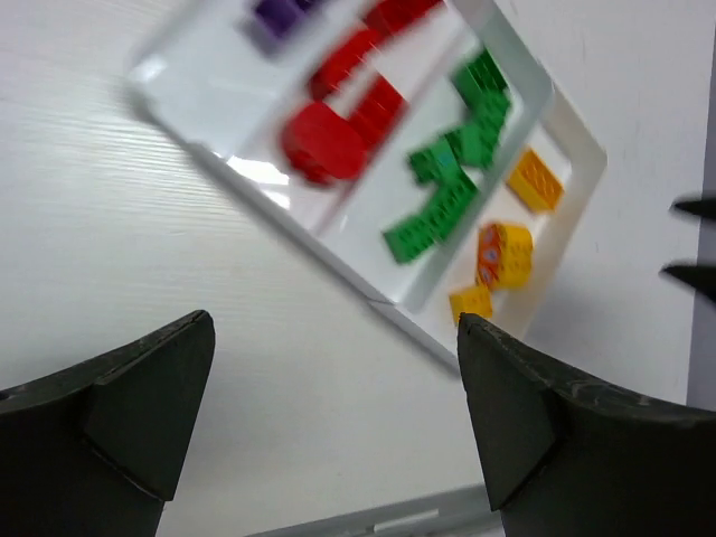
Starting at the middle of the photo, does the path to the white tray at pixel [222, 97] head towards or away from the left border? towards
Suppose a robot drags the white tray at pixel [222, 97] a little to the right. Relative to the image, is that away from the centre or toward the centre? toward the centre
